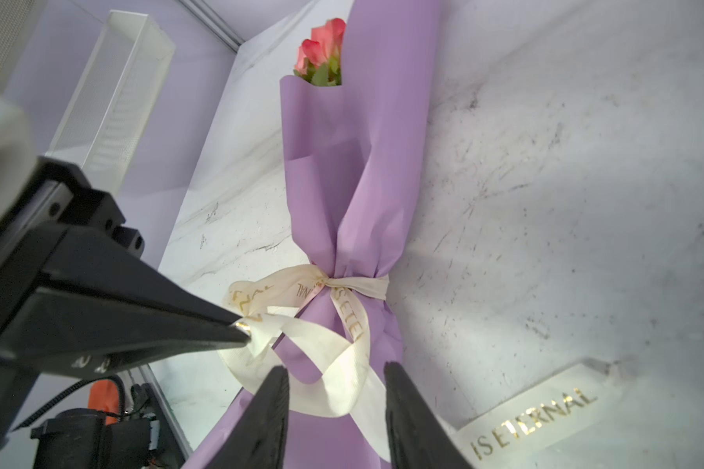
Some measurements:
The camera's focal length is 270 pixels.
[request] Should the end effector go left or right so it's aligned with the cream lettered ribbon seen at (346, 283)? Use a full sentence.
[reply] In this image, the cream lettered ribbon seen at (346, 283) sits on the gripper's right.
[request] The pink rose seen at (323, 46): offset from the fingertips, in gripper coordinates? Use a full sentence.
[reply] It's 0.7 cm left, 12.4 cm up and 29.9 cm forward in the gripper's frame.
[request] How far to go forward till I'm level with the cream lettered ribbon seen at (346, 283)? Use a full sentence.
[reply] Depth-wise, along the approach, the cream lettered ribbon seen at (346, 283) lies in front of the fingers by 9.3 cm.
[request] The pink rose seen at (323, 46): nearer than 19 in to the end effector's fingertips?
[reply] Yes
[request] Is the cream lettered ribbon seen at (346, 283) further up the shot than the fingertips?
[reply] Yes.
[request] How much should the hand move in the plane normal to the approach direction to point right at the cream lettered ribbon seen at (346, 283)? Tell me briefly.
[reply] Shift 1.2 cm right and 3.4 cm down.
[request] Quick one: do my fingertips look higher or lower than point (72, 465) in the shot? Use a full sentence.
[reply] In the shot, the fingertips appear higher than point (72, 465).
